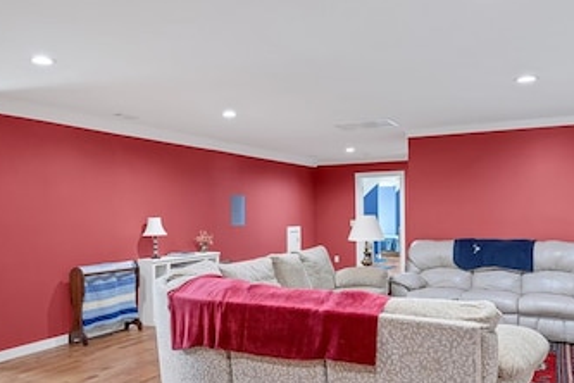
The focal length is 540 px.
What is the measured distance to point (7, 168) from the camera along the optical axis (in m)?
5.03

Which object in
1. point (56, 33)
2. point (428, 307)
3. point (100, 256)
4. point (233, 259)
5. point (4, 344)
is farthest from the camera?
point (233, 259)

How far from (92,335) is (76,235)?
42.2 inches

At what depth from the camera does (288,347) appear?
260 centimetres

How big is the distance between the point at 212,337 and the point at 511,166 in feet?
16.1

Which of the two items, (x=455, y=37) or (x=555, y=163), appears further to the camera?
(x=555, y=163)

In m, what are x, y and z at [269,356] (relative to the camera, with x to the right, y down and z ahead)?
(-0.09, 0.85, 2.68)

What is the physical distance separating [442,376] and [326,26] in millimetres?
2016

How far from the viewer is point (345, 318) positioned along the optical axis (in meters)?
2.48

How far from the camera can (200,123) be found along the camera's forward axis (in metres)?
6.34

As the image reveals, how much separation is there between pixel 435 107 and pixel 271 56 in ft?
8.11

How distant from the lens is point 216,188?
783 centimetres

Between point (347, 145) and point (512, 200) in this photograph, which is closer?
point (512, 200)

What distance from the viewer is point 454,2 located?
286cm

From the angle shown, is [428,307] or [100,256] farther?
[100,256]

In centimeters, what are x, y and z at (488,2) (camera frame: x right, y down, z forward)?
(102, -95, 287)

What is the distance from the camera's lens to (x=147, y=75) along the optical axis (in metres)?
4.16

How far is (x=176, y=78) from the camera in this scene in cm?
427

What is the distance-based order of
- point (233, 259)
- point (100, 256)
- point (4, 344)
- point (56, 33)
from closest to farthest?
point (56, 33) → point (4, 344) → point (100, 256) → point (233, 259)

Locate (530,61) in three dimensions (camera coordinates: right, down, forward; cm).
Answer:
(171, -90, 396)

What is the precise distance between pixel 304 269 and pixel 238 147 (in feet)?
10.7

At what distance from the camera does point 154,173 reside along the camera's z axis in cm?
672

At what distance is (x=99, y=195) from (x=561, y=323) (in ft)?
16.2
